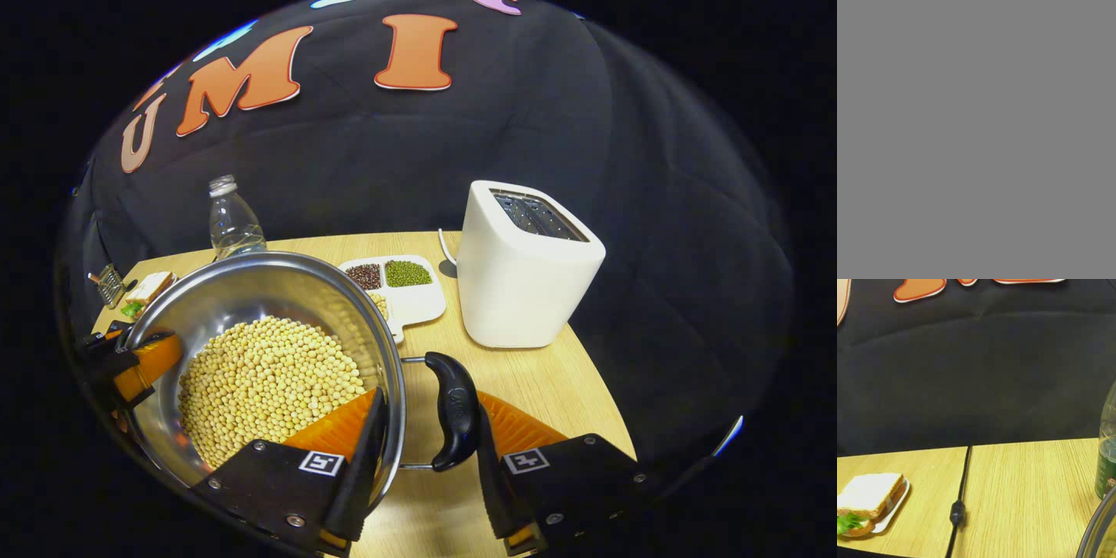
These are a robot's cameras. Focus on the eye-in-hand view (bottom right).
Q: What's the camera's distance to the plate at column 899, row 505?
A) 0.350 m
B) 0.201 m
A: A) 0.350 m
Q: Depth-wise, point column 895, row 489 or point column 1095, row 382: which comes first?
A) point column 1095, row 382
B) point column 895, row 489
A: B) point column 895, row 489
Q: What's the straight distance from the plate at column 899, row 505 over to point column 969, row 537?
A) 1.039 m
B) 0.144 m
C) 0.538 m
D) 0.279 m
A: B) 0.144 m
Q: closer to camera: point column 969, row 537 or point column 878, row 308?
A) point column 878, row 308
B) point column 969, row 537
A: B) point column 969, row 537
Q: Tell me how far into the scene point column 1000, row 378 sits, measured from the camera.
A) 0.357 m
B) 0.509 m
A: B) 0.509 m
